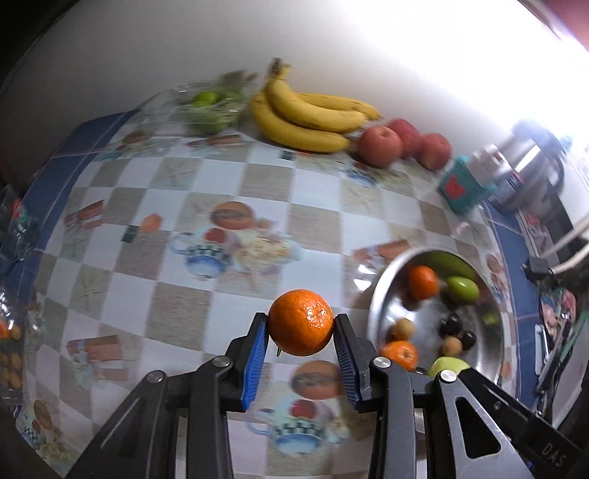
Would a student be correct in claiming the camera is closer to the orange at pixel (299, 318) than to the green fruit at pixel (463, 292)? Yes
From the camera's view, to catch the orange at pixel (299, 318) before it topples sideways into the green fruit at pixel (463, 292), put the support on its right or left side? Right
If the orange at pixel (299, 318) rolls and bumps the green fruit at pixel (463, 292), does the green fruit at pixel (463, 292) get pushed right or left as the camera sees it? Right
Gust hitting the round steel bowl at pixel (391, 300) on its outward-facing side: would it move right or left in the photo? Left
